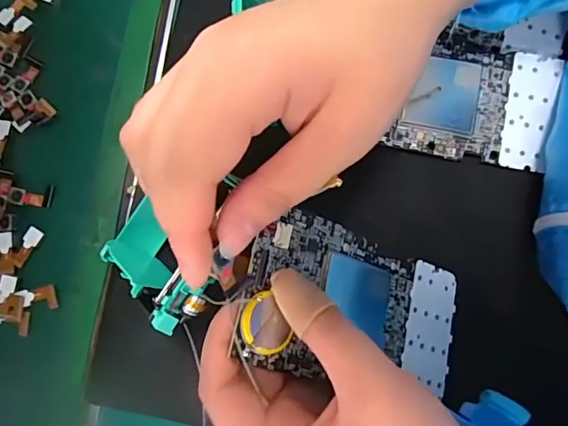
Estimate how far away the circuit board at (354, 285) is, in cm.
21.9
